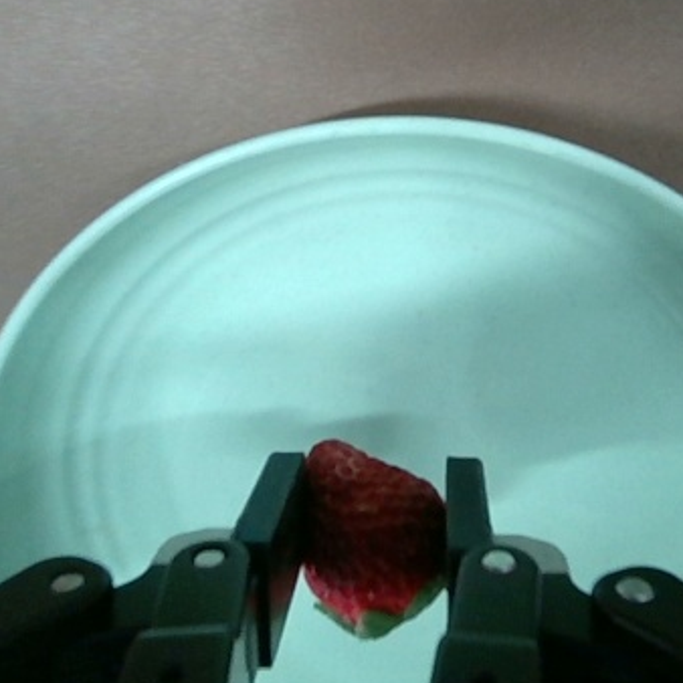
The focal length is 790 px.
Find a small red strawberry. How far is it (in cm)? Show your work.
Position in the image: (370, 536)
Edges: (371, 457), (371, 639)
Apparent size = 639 − 457 = 182 px
Actual size ≈ 3.3 cm
Depth = focal length × actual size ÷ apparent size = 790 × 3.3 ÷ 182 = 14.3 cm
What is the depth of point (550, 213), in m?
0.165
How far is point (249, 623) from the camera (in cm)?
10.9
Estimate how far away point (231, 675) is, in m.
0.086
